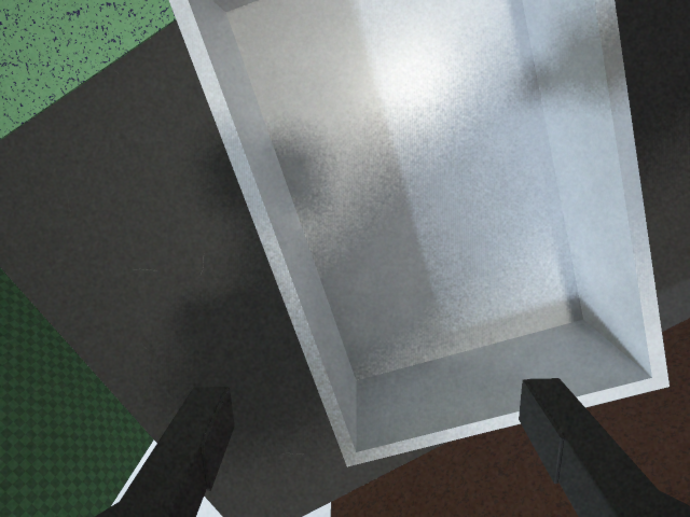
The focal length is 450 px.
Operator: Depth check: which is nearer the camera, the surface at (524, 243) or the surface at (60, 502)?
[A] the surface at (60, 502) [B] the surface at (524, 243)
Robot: [B]
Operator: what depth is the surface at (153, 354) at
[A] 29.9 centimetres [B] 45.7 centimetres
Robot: [A]
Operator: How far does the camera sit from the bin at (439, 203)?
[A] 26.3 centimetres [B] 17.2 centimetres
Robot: [A]
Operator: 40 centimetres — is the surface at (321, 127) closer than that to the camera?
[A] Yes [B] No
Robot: [A]
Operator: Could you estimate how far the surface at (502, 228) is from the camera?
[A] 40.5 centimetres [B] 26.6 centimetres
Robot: [B]
